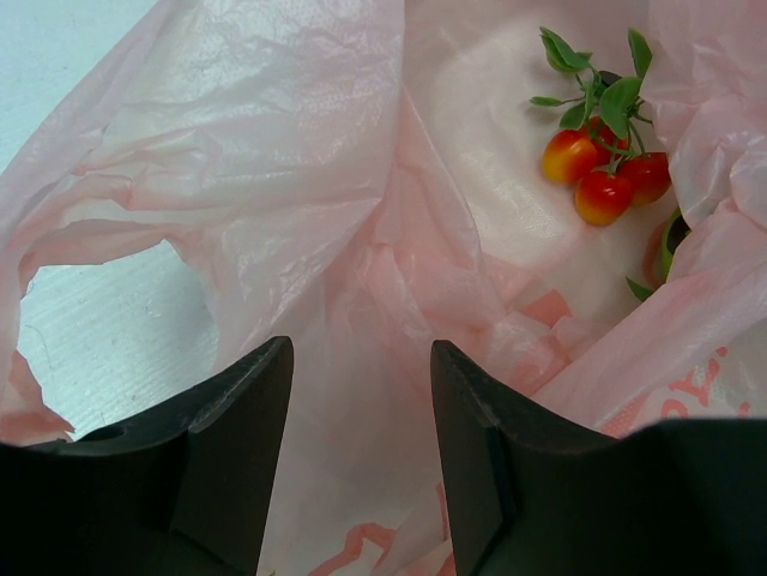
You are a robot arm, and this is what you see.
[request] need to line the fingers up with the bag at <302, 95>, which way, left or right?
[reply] left
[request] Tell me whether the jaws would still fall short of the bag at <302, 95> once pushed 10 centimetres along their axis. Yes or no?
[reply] no
